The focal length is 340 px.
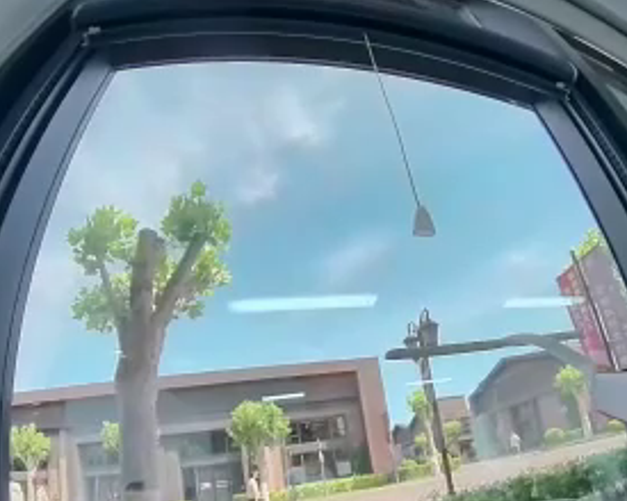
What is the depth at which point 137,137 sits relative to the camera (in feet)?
1.571

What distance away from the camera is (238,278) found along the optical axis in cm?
36.4

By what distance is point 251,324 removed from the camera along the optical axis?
13.23 inches

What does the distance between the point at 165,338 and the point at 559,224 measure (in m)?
0.552

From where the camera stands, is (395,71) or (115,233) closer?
(115,233)

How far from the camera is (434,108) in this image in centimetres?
58.1

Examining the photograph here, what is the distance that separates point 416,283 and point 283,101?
34.0 centimetres

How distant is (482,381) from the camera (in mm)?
313

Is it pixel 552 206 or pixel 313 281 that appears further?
pixel 552 206

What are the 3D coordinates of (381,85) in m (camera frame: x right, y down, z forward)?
(0.103, -0.283, 0.594)

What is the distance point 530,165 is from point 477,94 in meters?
0.184

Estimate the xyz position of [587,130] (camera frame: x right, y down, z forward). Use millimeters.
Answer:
(453, -250, 515)

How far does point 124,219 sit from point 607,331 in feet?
2.066

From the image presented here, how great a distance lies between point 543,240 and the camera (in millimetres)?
445

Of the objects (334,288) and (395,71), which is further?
(395,71)

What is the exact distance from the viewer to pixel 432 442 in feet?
0.897

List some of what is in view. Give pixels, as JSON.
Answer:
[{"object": "tree", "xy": [142, 324]}]

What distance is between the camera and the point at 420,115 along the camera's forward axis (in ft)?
1.849
